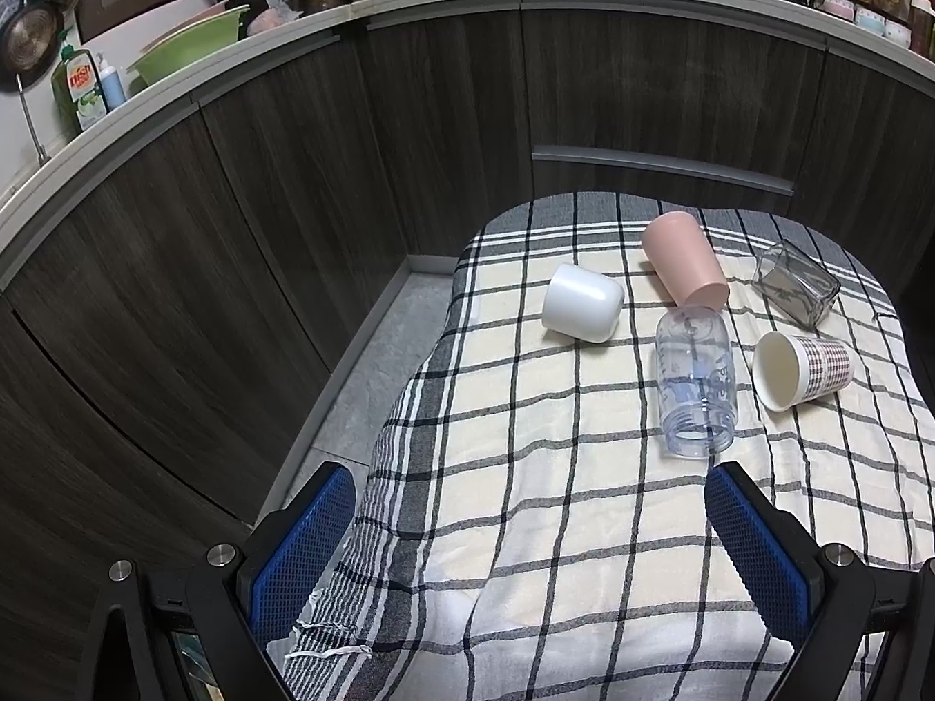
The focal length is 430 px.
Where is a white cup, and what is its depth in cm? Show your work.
Location: (581, 303)
Edges: (545, 291), (619, 317)
Apparent span = √((619 − 545)² + (317 − 291)²) = 78 px
True span ≈ 7.0 cm
Distance from the camera = focal length × true span ÷ apparent span = 430 × 7.0 ÷ 78 = 38.6 cm
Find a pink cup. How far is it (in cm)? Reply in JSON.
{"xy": [683, 268], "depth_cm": 40.7}
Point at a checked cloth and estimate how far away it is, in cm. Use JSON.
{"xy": [570, 567], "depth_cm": 27.4}
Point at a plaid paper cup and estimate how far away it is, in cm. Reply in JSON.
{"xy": [802, 369], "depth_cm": 30.2}
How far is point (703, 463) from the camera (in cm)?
32.1
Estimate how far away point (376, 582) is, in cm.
23.9
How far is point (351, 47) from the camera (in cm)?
69.6
